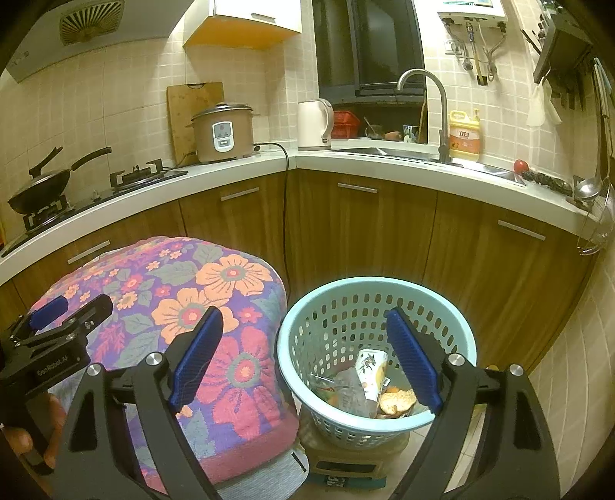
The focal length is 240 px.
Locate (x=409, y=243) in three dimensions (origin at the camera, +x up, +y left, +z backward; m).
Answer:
(0.018, -0.301, -0.646)

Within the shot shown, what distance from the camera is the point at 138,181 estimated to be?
63.1 cm

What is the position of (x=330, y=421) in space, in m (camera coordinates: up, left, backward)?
(-0.168, -0.023, -0.187)

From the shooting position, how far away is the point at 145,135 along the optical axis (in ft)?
2.766

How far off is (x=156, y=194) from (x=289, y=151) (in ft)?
1.933

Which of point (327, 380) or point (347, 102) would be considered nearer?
point (327, 380)

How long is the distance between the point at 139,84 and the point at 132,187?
2.114 feet

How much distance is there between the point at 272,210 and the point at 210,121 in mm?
451

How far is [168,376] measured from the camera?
0.207 feet

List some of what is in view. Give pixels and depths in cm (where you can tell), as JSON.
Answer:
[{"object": "box", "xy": [346, 462]}, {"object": "light blue perforated basket", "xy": [334, 308], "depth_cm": 39.6}, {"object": "paper cup", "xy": [371, 369], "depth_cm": 37.1}, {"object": "cloth-covered table", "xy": [215, 292], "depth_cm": 29.2}, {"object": "wooden-fronted counter", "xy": [384, 231], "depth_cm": 69.4}]

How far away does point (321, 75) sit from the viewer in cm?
126.5

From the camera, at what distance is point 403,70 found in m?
0.905

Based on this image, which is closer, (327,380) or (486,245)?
(327,380)

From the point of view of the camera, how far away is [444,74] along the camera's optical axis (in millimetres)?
734

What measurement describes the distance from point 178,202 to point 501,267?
2.927 feet

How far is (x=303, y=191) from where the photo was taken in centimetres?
87.4

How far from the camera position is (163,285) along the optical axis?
1.022 feet

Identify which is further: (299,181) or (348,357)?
(299,181)
